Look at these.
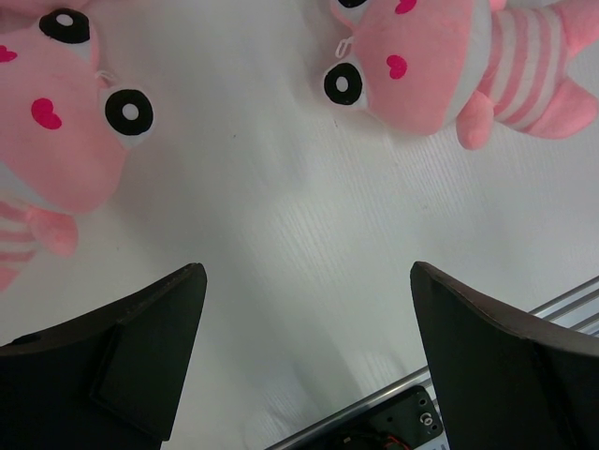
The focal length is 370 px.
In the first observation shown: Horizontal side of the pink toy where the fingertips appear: left
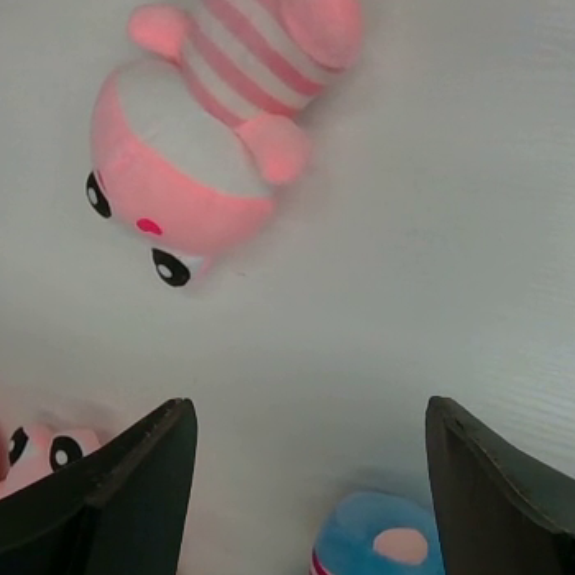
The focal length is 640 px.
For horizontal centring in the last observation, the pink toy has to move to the right.
